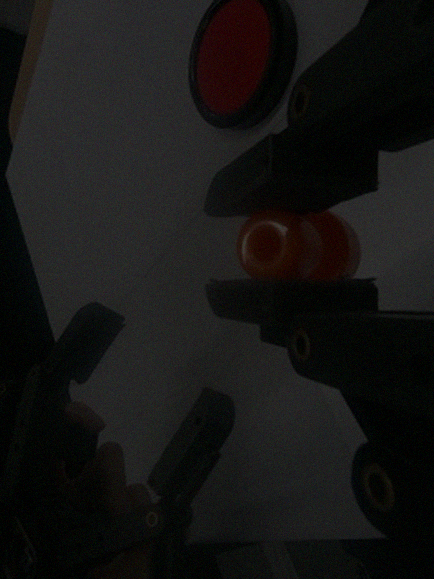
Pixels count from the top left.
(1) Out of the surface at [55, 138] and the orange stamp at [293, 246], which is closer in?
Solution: the orange stamp at [293, 246]
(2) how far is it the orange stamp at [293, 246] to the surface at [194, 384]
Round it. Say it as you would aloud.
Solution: twenty-one centimetres
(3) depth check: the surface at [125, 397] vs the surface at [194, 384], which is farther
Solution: the surface at [125, 397]
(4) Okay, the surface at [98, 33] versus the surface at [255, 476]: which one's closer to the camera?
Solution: the surface at [255, 476]
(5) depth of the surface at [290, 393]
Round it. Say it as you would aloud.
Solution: twenty-two centimetres
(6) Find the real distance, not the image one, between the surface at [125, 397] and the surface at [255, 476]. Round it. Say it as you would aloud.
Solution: sixteen centimetres
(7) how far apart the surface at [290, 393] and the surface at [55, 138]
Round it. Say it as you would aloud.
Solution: thirty-six centimetres
